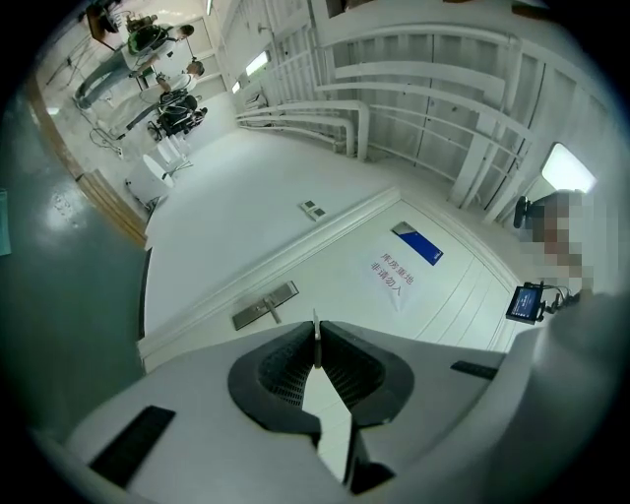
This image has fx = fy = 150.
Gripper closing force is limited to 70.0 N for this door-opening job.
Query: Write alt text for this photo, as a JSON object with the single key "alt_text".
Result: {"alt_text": "Fisheye view past a gripper's jaws towards a closed white door in an indoor space, with pipes overhead and people in the background."}
Query: Camera-to-pixel (385,296) range? Don't use digits.
Result: Five hundred seventy-eight millimetres.
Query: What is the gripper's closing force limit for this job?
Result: 70.0 N
Query: Who is nearer to the camera, pixel (367,142) or the door lock at (265,307)?
Result: The door lock at (265,307).
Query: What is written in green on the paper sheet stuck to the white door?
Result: The writing is red, not green.
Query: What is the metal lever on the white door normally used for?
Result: It is pressed down to unlatch the door so it can be opened.
Query: What's the distance from my viewpoint to pixel (426,253)? Don't use digits.
Result: Six hundred fifty-two millimetres.
Query: closer one? pixel (348,122) / pixel (433,213)
Result: Pixel (433,213).
